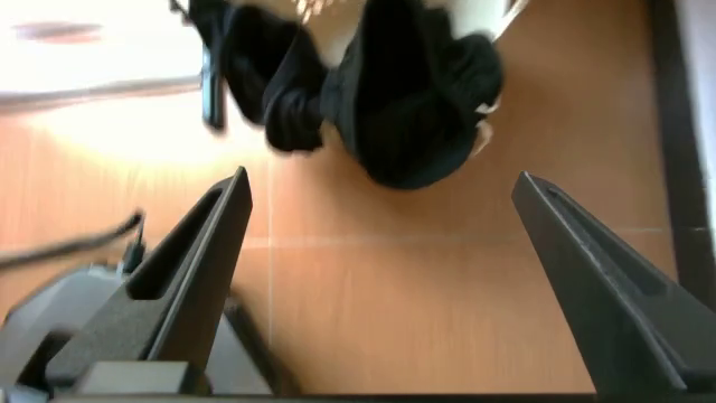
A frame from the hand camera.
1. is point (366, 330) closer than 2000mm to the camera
yes
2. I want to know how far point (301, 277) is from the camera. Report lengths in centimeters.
around 73.3cm
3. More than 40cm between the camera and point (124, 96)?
yes
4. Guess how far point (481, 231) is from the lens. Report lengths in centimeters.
around 71.3cm
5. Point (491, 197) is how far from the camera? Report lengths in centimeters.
around 72.0cm
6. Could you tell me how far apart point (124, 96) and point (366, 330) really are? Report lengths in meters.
around 0.750m
